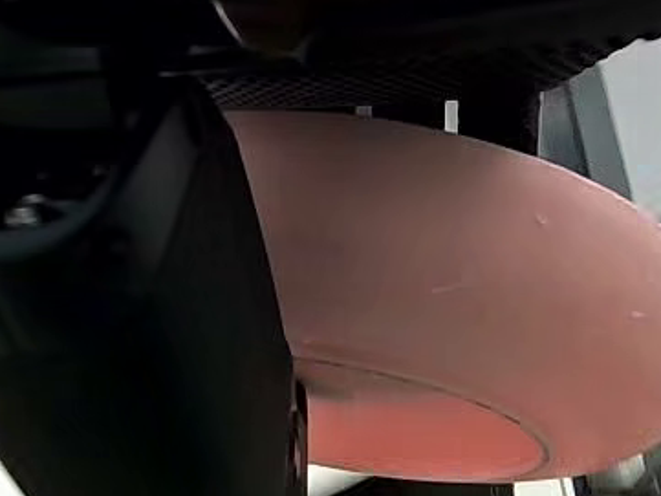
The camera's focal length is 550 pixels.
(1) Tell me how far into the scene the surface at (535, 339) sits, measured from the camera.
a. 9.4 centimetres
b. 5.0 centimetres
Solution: a. 9.4 centimetres
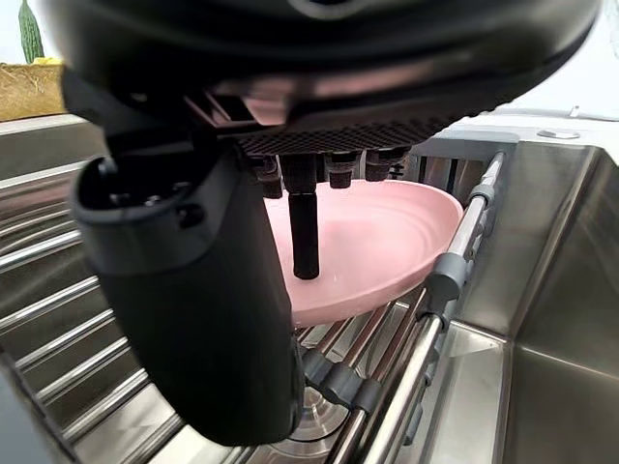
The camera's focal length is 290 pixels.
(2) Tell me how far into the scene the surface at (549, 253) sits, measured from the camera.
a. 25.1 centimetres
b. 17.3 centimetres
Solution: a. 25.1 centimetres
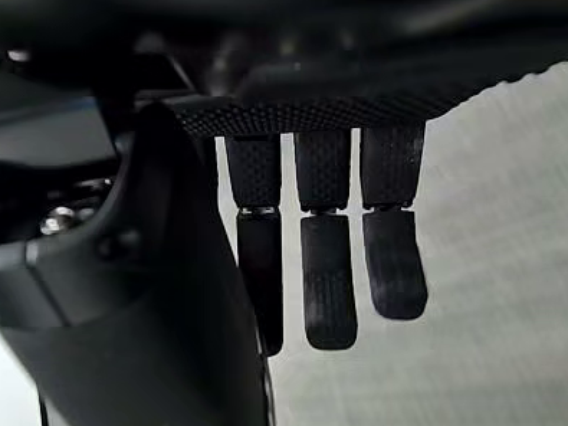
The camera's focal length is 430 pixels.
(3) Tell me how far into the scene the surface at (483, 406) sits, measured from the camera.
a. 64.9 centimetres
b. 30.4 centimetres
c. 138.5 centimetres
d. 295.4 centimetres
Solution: a. 64.9 centimetres
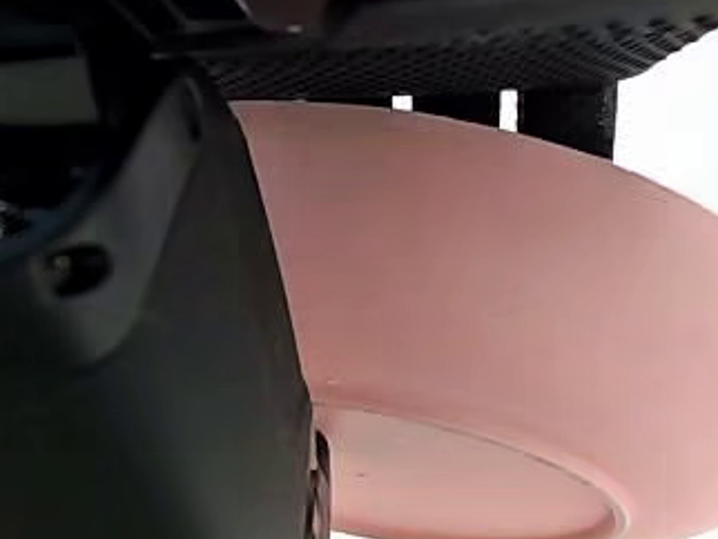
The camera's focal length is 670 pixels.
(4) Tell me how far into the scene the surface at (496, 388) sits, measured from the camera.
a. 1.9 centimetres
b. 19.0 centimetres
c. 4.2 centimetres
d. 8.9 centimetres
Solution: d. 8.9 centimetres
